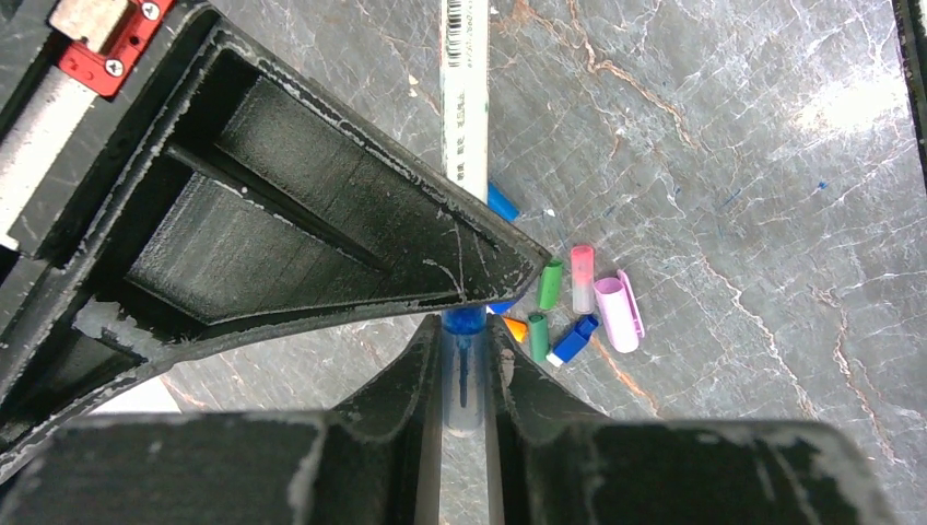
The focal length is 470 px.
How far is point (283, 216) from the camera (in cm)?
10.0
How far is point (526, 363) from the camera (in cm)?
10.1
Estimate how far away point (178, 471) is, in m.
0.033
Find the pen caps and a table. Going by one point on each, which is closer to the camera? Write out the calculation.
Pen caps: at (583, 287), depth ~ 27.3 cm
Table: at (765, 164), depth ~ 21.8 cm
Depths: 21.8 < 27.3
Answer: table
